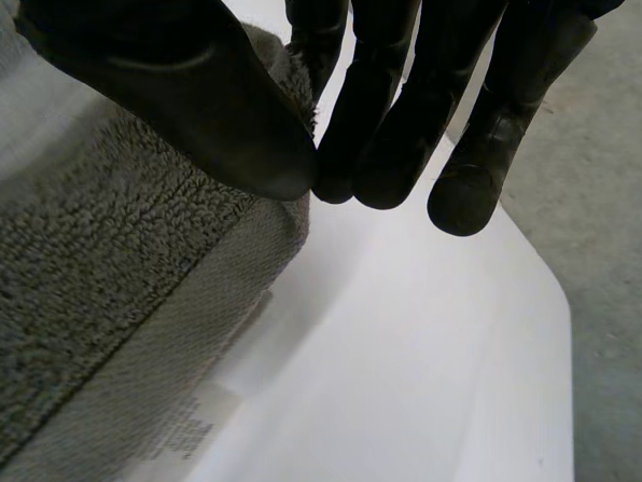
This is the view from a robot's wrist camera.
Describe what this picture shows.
A black robotic hand reaches in from the top beside a thick grey cloth with a label, which lies against a smooth white surface above a grey floor.
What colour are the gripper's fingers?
The gripper's fingers are black.
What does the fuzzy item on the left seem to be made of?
Terry cloth, like a towel
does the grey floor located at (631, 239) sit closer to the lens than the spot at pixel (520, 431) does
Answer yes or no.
No
